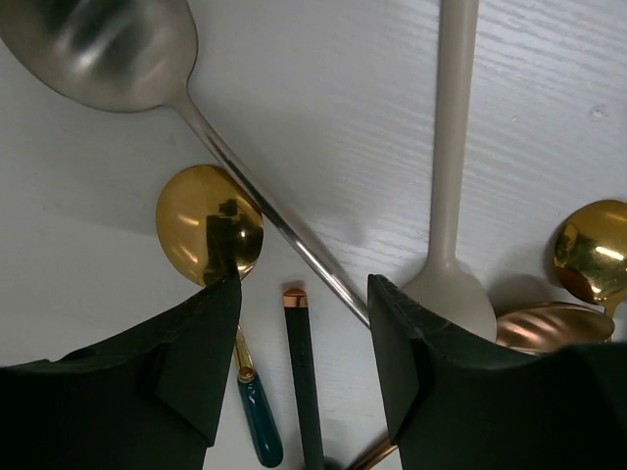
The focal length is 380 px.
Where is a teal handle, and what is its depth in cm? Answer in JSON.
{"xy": [266, 440], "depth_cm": 21.1}
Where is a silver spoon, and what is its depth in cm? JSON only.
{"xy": [119, 56], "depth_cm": 10.5}
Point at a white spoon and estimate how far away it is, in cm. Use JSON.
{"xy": [449, 291], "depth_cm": 16.4}
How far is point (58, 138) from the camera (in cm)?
13.3
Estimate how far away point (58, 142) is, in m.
0.134
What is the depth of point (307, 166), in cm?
14.3
